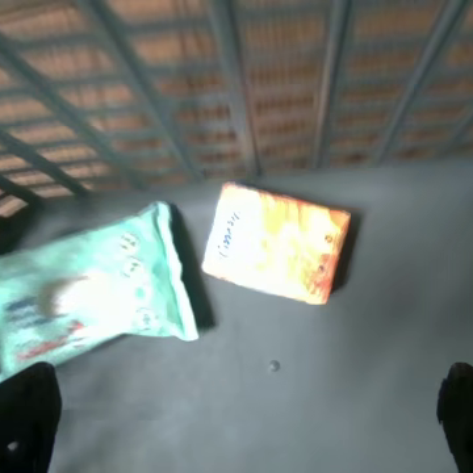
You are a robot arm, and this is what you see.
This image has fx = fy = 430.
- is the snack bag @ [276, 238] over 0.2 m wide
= No
